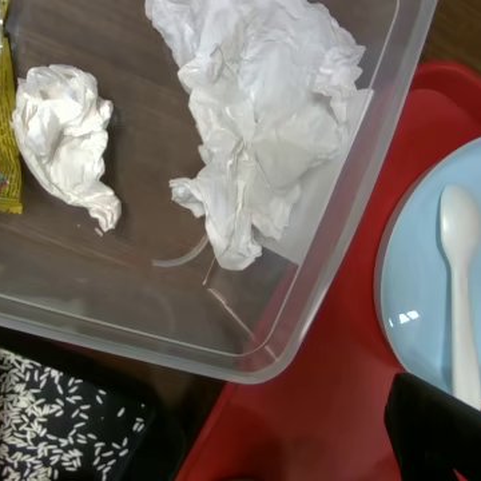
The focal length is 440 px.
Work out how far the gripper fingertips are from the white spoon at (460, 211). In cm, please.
27.5 cm.

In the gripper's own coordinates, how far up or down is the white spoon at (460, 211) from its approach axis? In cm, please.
Down by 3.6 cm.

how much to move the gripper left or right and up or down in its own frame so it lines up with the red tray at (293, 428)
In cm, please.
Right by 8.0 cm, down by 17.8 cm.

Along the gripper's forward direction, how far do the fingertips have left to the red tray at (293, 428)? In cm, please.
14.4 cm.

